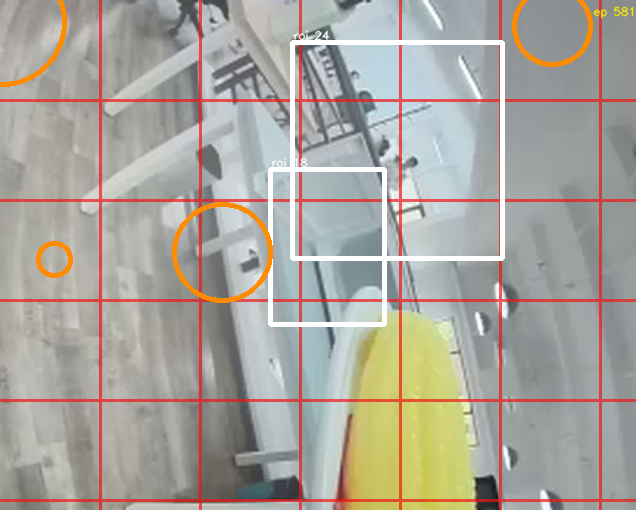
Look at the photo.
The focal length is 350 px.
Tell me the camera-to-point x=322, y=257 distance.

107.1 cm

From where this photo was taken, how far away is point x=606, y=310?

408.9 cm

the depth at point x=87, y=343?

101.9 cm

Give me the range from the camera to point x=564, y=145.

396.5 cm

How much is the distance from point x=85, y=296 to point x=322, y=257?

80.9 cm

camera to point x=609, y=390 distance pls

392.5 cm

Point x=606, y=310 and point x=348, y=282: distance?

487.6 cm

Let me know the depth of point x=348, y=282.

115.6 cm

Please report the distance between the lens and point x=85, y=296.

108.6 cm

